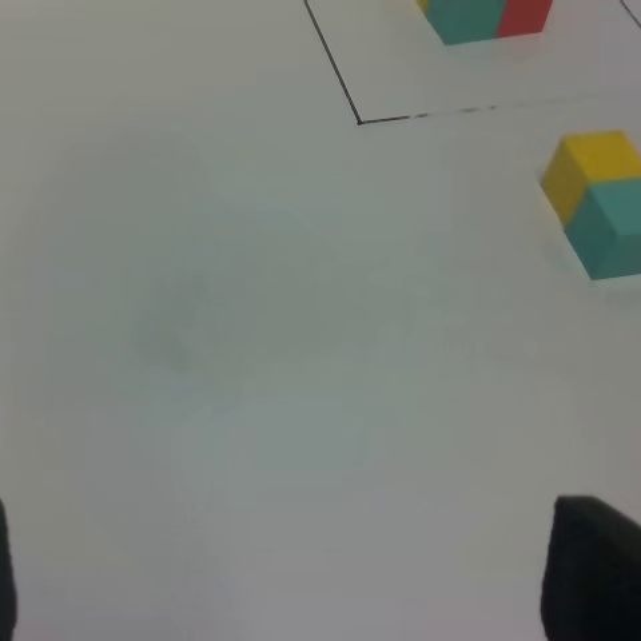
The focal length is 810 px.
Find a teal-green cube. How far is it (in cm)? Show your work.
Position in the image: (622, 230)
Edge pixels: (617, 181), (628, 274)
Size in the image = sqrt((628 - 617)^2 + (274 - 181)^2) = 94 px
Physical size: about 5.3 cm
Depth = focal length * physical size / size in the image = 810 * 5.3 / 94 = 45.7 cm
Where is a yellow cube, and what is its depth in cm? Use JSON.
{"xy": [598, 156], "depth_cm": 47.0}
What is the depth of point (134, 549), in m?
0.364
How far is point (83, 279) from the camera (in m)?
0.452
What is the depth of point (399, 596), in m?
0.357
